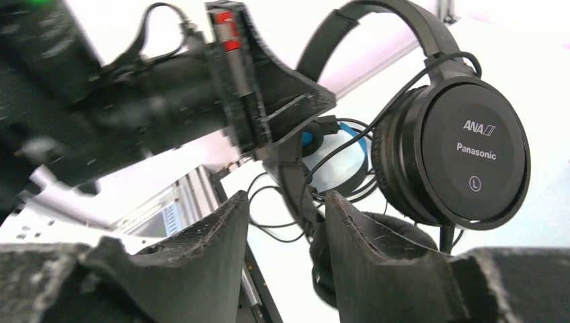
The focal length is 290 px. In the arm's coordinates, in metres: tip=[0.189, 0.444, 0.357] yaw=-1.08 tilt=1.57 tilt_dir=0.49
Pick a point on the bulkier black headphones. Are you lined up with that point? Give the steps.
Bulkier black headphones: pixel (472, 120)
Where the gripper would land if lowered straight down: (376, 322)
Gap right in the image ≈ 0.099 m
Gap up in the image ≈ 0.030 m
Image right, in the arm's axes = (cos(yaw), sin(yaw)) = (cos(-1.08), sin(-1.08)) = (0.471, -0.882)
Image up, in the arm's axes = (-sin(yaw), cos(yaw)) = (0.882, 0.471)
Move = gap right * image right + gap up * image up = 0.099 * (0.471, -0.882) + 0.030 * (0.882, 0.471) = (0.073, -0.073) m
Target = tip + move = (0.189, 0.444) + (0.073, -0.073) = (0.262, 0.371) m
Length of the move = sqrt(0.073^2 + (-0.073)^2) = 0.103 m
Lined up (within 0.02 m)? 0.103 >= 0.02, so no
